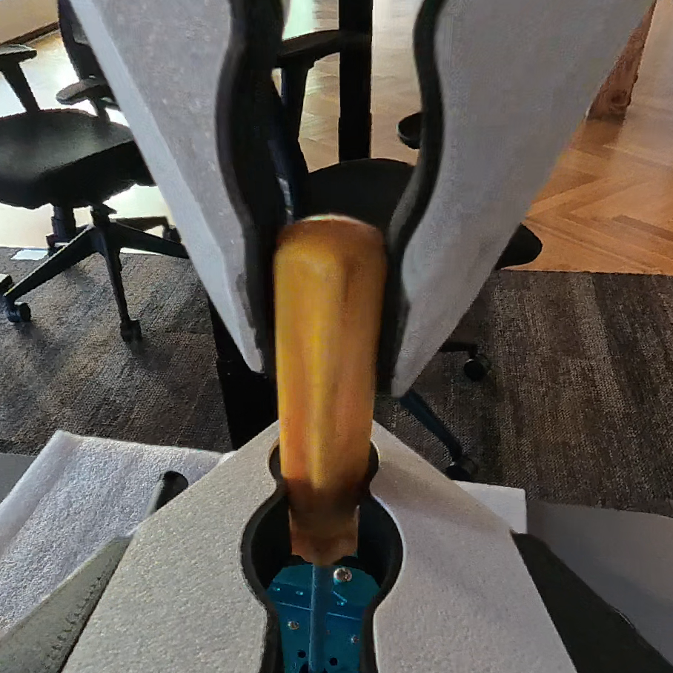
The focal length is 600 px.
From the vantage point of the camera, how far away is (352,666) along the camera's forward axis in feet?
0.511

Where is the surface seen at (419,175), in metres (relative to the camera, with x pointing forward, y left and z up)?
(0.085, -0.011, 0.019)

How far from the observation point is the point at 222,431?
1.427 m

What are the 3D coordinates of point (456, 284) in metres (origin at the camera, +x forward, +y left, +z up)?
(0.088, -0.017, 0.006)

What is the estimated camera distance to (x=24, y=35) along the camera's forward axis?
5498 millimetres

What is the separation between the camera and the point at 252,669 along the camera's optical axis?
0.216ft

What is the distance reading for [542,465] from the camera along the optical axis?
51.06 inches

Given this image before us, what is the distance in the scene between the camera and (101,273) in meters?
2.123

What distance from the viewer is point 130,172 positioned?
171.4cm

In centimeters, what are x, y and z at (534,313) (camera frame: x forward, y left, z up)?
(184.9, -59.1, 4.4)

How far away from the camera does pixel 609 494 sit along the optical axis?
1221 mm

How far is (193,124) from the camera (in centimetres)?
8.1
